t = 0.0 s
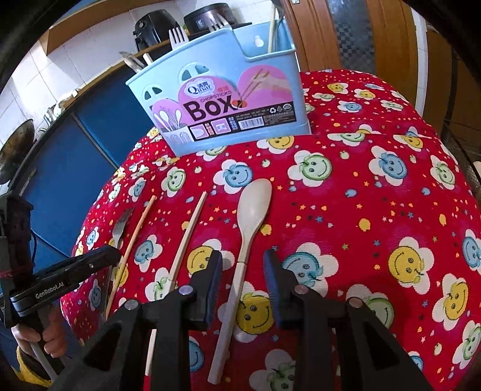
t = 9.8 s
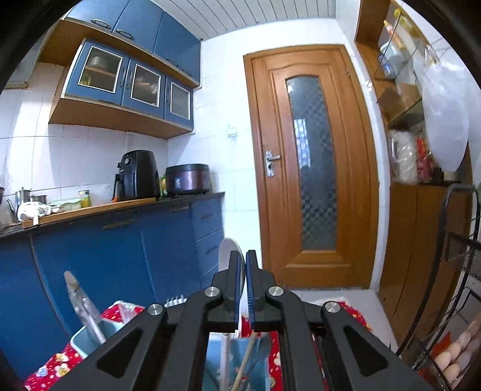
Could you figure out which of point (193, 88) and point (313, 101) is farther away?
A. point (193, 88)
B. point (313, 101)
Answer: A
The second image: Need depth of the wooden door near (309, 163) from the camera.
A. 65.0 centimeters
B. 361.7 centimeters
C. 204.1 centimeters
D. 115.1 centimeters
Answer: D
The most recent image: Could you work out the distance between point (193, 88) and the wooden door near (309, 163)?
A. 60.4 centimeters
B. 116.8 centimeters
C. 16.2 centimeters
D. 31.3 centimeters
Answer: B
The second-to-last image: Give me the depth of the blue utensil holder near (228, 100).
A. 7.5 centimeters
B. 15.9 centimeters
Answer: B
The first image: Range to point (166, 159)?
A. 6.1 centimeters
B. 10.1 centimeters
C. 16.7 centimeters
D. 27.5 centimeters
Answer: D
